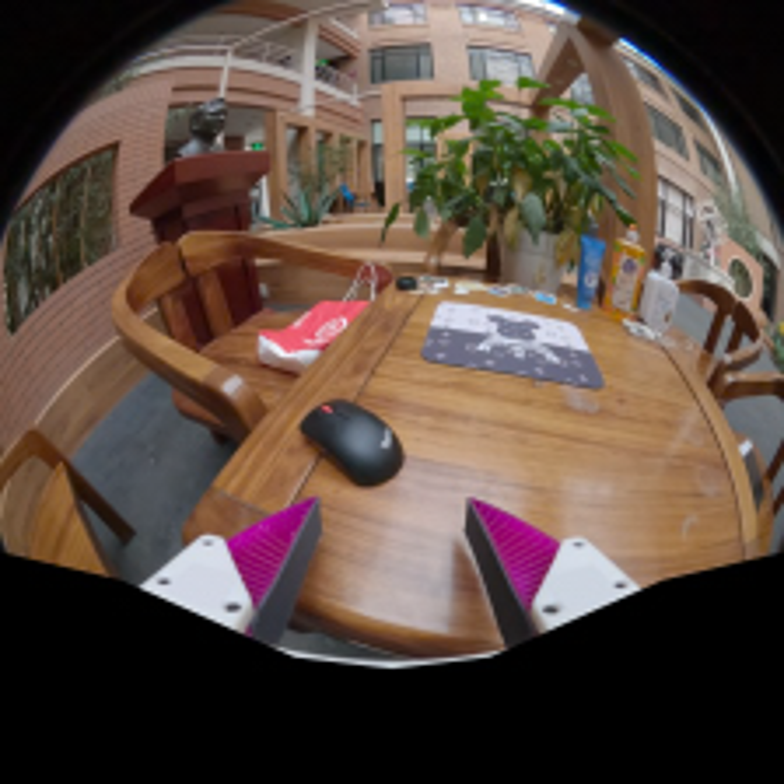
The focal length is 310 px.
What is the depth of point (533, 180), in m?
0.811
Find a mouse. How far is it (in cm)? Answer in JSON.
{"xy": [351, 435], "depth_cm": 24.8}
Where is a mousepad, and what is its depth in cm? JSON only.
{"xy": [463, 337], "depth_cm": 42.6}
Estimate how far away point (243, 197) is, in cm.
125.5
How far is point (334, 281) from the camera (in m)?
1.815
